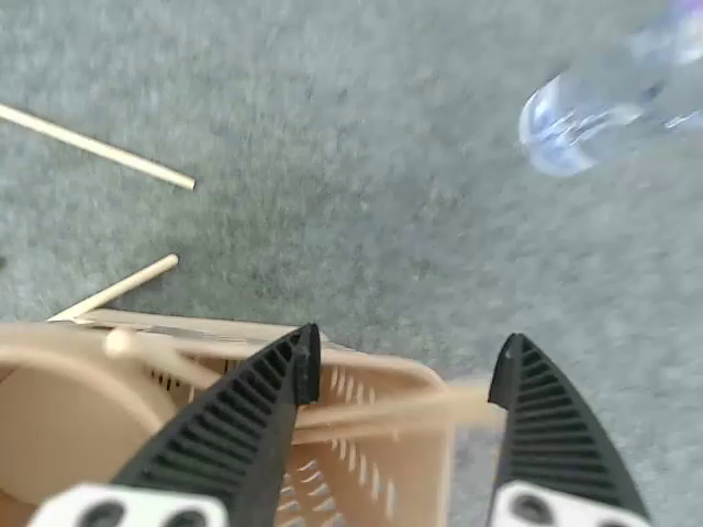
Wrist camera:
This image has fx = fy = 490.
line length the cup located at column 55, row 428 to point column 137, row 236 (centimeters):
10.5
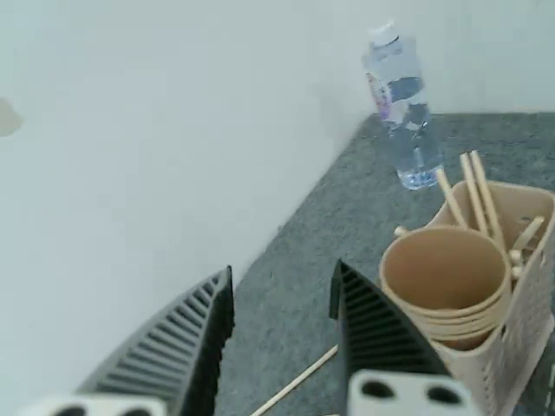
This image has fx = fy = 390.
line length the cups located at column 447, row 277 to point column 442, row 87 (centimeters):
45.9
